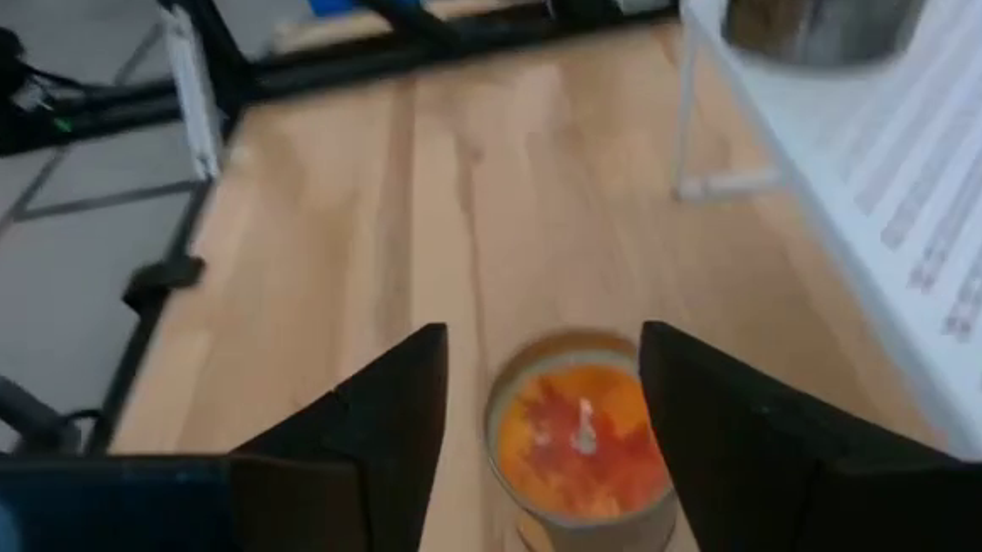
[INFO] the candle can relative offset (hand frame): Right 23 mm / down 92 mm / forward 65 mm.
